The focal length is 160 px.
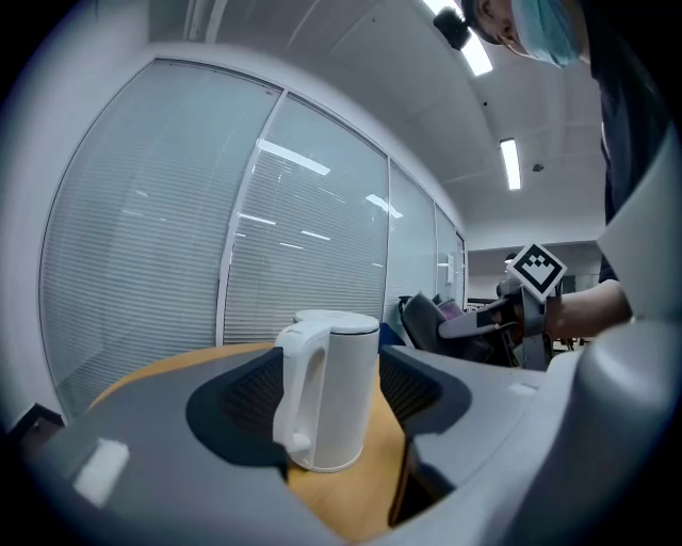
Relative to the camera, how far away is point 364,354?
0.648 feet

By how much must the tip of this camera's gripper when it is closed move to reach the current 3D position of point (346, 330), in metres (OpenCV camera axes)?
(0.000, 0.018, 0.080)

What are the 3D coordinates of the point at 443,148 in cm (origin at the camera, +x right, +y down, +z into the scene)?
(176.4, -210.1, 206.5)

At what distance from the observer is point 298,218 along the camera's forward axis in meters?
0.83

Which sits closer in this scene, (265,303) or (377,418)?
(377,418)

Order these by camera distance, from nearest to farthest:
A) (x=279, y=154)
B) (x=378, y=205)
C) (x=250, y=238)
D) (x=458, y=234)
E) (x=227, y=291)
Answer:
1. (x=227, y=291)
2. (x=250, y=238)
3. (x=279, y=154)
4. (x=378, y=205)
5. (x=458, y=234)

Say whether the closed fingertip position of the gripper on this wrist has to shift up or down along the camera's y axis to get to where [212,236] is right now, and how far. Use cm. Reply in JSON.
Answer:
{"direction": "up", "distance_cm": 20.8}

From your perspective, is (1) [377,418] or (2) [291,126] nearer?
(1) [377,418]

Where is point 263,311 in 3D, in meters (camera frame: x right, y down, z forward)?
(-0.367, 0.193, 0.718)

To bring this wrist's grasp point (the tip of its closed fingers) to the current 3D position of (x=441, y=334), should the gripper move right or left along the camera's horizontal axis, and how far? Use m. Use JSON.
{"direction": "right", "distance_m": 0.138}

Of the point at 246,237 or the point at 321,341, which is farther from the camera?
the point at 246,237

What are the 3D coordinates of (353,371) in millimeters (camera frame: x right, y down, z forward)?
(17, 129, 188)

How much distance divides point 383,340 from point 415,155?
7.615 feet

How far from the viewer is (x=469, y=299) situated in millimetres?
3162

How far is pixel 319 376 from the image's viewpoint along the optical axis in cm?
16.6

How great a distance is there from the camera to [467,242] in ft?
10.37

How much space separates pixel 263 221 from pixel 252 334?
1.798ft

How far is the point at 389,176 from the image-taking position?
1.35 metres

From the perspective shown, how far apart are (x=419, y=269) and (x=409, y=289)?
0.950ft

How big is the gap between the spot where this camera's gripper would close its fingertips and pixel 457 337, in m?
0.17

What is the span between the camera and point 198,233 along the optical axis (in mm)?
548

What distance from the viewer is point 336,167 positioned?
989 millimetres

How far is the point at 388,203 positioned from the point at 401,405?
57.38 inches

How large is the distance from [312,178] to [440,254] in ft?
6.33

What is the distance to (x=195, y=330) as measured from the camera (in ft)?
1.73

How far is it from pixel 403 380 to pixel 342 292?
92.4 cm

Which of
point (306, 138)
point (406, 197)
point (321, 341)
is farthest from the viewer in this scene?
point (406, 197)
